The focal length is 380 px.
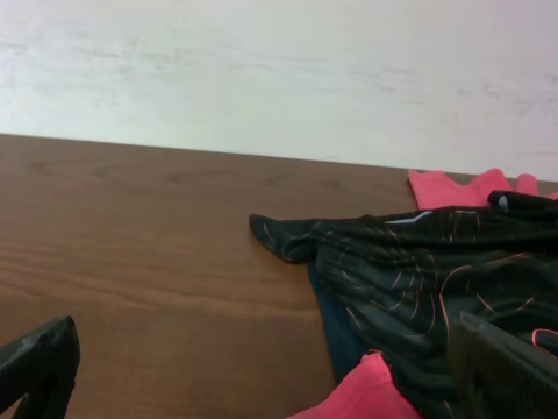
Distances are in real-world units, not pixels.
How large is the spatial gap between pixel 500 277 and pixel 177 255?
316 millimetres

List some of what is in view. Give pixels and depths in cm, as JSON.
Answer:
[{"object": "navy strip", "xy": [338, 320], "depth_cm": 32.0}, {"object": "jersey", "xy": [449, 268], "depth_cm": 38.0}]

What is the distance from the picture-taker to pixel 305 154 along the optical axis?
0.60m

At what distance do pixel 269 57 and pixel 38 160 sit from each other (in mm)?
360

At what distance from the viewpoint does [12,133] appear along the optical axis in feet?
1.93

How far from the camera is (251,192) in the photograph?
49.9 cm

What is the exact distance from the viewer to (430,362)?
0.29 meters

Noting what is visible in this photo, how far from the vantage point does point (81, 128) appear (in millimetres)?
580

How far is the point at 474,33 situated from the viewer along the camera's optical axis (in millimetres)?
516

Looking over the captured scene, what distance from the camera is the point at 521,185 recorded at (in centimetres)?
55.0

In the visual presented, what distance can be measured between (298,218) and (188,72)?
269 mm

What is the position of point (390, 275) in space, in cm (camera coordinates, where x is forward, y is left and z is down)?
(37.0, -10.6, 6.3)

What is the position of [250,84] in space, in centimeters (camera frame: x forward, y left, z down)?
(54.5, 4.2, -18.1)

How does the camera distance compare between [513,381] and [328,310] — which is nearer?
[513,381]

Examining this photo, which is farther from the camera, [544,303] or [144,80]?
[144,80]

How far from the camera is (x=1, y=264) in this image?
0.34 metres

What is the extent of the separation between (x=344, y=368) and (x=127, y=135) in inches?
18.92

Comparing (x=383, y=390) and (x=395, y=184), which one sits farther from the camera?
(x=395, y=184)
